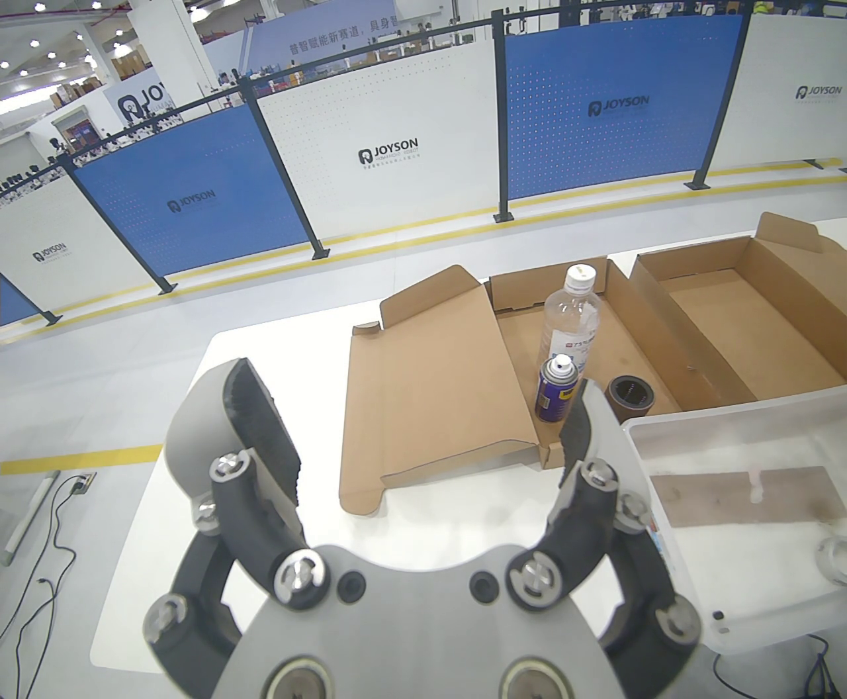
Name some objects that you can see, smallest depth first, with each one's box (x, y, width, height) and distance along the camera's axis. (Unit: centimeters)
1. blue spray can: [535, 354, 43, 68]; 36.8 cm
2. clear plastic bottle: [537, 264, 64, 111]; 36.9 cm
3. brown cylindrical container: [605, 375, 49, 48]; 38.2 cm
4. open cardboard box: [339, 258, 383, 256]; 46.9 cm
5. blue partition panel: [506, 15, 235, 184]; 189.9 cm
6. white partition panel: [259, 41, 239, 197]; 205.7 cm
7. blue partition panel: [79, 106, 229, 169]; 222.6 cm

